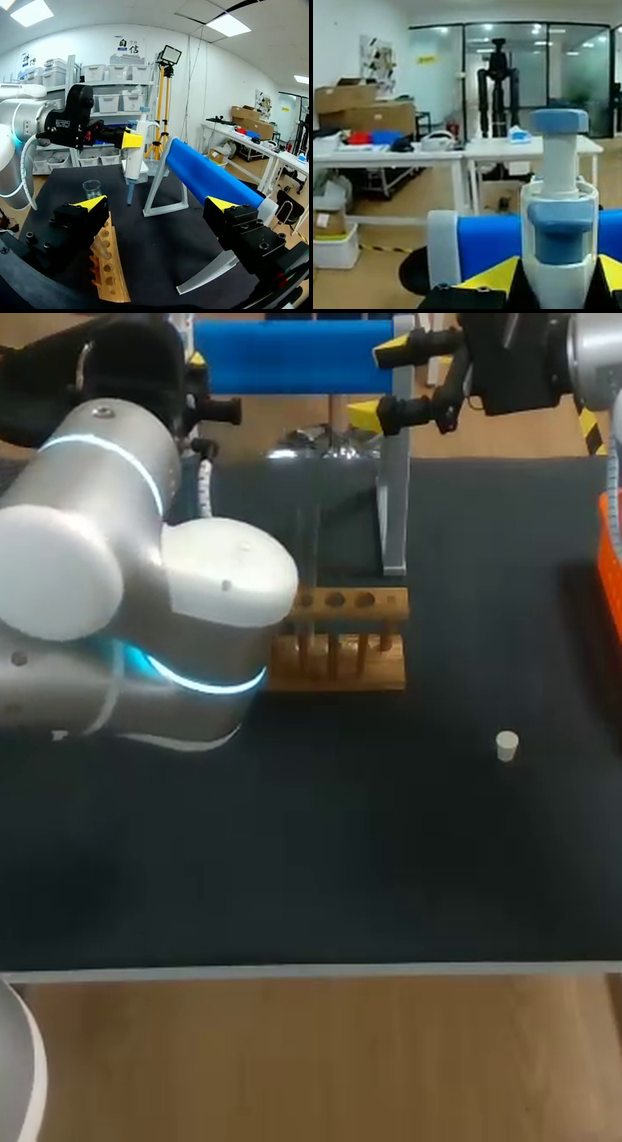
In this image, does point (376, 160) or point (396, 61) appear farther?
point (396, 61)

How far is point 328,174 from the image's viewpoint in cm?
292.2

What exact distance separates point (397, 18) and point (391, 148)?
13.565 feet

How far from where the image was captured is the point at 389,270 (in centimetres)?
191.3

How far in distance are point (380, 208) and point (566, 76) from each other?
13.817ft

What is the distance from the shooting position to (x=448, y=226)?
7.93 inches

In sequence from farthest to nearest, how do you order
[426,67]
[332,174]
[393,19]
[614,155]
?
[426,67], [393,19], [614,155], [332,174]

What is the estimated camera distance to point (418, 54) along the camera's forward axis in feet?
19.17

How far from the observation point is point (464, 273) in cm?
20.1

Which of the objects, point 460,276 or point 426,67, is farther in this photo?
point 426,67

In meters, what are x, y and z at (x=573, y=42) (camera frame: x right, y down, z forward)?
(1.927, -2.138, 5.315)

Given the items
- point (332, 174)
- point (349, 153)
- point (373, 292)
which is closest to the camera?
point (373, 292)

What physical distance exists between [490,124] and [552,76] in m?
2.94

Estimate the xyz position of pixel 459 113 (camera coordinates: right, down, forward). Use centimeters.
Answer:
(-17.9, -77.2, 593.2)

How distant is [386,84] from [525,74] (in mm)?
2576

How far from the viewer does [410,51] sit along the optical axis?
5847mm

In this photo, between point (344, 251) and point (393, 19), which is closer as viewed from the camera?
point (344, 251)

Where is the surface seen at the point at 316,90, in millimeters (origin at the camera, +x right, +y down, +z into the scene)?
(-1555, -595, 2789)

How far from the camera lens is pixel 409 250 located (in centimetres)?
216.3

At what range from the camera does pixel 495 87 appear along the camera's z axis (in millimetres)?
3035

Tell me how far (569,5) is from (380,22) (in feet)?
10.98

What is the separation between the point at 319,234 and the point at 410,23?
4904mm

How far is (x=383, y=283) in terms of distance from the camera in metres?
1.77
